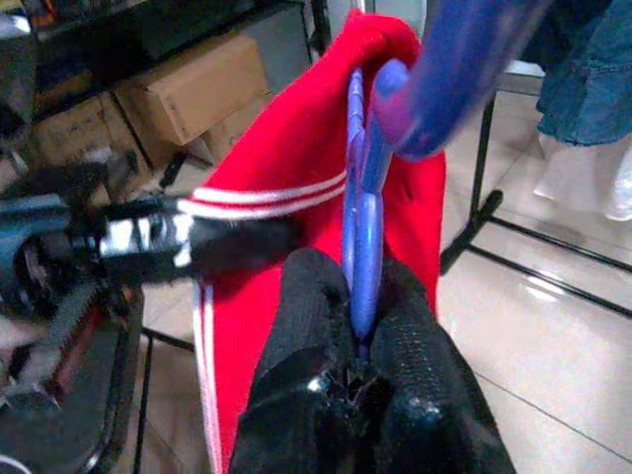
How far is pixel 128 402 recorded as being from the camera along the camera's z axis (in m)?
0.63

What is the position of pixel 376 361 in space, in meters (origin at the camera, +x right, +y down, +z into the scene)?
(0.010, 0.020, 0.062)

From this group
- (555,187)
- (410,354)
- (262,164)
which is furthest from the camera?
(555,187)

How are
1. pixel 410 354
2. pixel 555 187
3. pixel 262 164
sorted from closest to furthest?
1. pixel 410 354
2. pixel 262 164
3. pixel 555 187

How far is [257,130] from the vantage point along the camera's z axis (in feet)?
0.37

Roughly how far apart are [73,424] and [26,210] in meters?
0.57

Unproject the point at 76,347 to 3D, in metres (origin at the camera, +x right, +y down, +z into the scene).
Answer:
(-0.077, 0.037, 0.129)

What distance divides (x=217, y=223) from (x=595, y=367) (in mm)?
967

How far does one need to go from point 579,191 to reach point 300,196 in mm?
864

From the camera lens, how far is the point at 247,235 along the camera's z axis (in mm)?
139

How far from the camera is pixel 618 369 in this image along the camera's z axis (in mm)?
811

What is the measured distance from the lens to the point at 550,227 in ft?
3.62

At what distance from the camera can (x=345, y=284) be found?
0.08 m

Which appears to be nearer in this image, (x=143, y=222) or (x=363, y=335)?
(x=363, y=335)

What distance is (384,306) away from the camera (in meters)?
0.07

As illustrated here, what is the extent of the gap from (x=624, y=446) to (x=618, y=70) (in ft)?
2.16

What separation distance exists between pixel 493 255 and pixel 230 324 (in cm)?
104.5

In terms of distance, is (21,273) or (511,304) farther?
(511,304)

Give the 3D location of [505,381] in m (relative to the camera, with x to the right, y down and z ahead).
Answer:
(0.404, 0.311, 0.835)

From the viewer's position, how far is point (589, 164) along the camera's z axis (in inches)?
29.74

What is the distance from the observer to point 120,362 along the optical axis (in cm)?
65.2

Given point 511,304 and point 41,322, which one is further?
point 511,304

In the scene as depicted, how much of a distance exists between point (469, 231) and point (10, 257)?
112.7 cm
